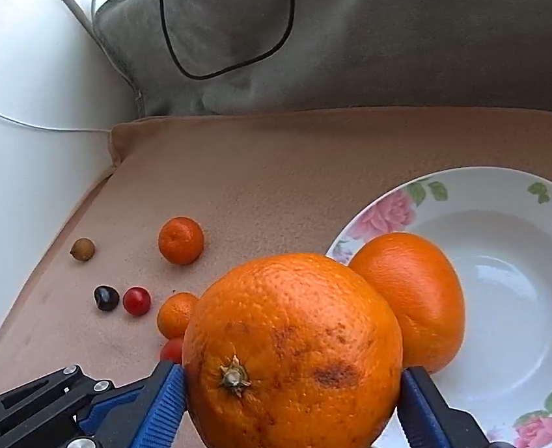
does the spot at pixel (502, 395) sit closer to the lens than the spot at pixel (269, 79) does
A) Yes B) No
A) Yes
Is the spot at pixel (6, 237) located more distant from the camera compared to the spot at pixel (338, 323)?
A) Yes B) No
A) Yes
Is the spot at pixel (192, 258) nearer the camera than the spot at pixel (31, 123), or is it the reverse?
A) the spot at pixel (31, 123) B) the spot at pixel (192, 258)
B) the spot at pixel (192, 258)
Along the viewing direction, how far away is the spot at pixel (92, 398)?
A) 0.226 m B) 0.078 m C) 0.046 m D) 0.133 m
D) 0.133 m
